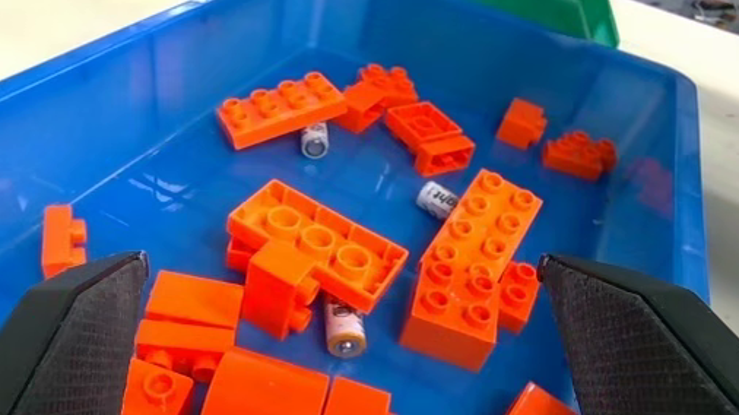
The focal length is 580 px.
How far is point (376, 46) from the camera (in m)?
0.369
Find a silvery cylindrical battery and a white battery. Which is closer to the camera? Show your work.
Silvery cylindrical battery: pixel (345, 335), depth ≈ 19.8 cm
White battery: pixel (433, 199), depth ≈ 26.6 cm
Comparison: 19.8 < 26.6
Closer: silvery cylindrical battery
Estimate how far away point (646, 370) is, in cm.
7.2
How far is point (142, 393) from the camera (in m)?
0.166
